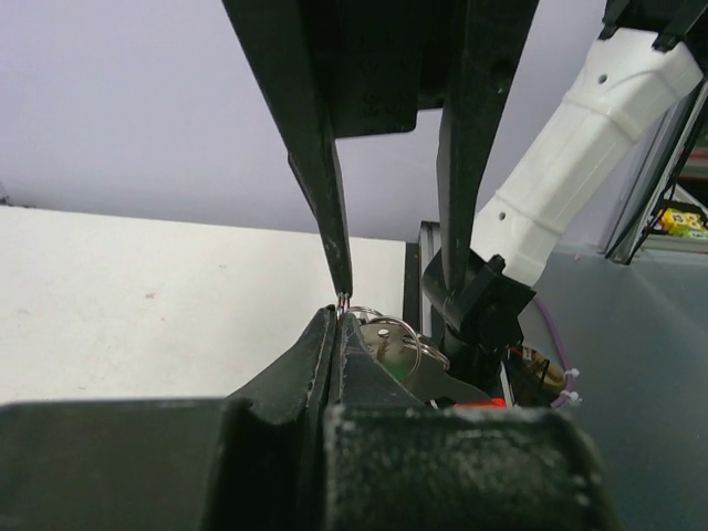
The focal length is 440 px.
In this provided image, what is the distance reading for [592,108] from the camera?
0.320 meters

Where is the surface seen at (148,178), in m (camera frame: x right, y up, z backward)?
(-0.338, 0.153, -0.721)

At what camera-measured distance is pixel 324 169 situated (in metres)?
0.151

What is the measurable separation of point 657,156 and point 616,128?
1.073ft

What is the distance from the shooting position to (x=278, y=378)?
0.088m

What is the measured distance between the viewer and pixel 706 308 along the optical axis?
0.567 metres

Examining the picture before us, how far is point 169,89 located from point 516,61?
2.049 ft

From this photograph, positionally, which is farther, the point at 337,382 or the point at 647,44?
the point at 647,44

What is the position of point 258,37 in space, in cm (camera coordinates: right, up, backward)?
(-2.7, 6.8, -12.6)

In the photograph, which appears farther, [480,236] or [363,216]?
[363,216]

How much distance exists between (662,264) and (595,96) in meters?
0.452

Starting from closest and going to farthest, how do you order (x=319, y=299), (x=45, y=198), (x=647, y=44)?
(x=647, y=44)
(x=319, y=299)
(x=45, y=198)

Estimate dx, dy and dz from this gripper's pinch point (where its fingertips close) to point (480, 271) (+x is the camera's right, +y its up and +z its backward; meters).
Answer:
(0.110, 0.016, -0.205)

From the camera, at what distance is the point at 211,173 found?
2.301 ft

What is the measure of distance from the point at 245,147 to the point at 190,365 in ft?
1.180

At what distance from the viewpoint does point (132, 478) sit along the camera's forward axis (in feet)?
0.099

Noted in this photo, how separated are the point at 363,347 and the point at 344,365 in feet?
0.042

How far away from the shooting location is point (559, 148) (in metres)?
0.334

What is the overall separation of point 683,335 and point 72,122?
0.914 meters

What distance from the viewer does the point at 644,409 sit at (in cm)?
43.1

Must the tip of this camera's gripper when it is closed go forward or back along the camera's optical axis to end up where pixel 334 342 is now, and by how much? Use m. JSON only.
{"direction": "back", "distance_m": 0.037}

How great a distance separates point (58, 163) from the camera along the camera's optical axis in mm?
725

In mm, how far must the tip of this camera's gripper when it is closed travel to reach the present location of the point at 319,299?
405

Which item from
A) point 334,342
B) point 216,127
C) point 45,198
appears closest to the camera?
point 334,342

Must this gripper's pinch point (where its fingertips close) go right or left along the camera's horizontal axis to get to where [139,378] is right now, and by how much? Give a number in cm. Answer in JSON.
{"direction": "left", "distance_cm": 21.1}

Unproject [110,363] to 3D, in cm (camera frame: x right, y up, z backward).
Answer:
(-25.5, -9.8, -45.5)

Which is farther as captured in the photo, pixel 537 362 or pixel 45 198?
pixel 45 198
